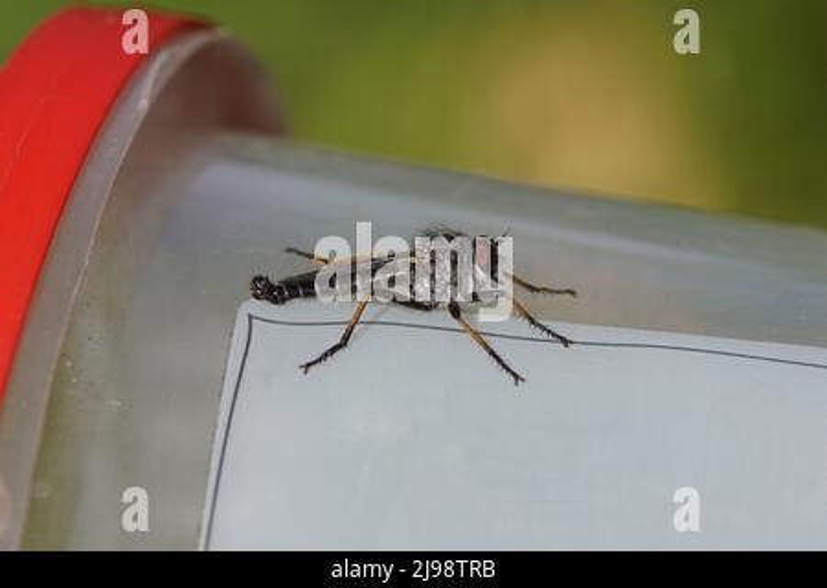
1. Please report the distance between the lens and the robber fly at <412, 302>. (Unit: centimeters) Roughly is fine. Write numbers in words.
Eleven centimetres
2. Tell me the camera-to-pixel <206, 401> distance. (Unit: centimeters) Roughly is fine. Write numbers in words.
Ten centimetres
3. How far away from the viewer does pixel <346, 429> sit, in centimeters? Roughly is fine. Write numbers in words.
Ten centimetres
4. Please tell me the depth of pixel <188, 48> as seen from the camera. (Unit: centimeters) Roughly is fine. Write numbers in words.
Twelve centimetres
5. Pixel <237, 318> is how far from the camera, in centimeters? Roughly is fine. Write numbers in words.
Eleven centimetres
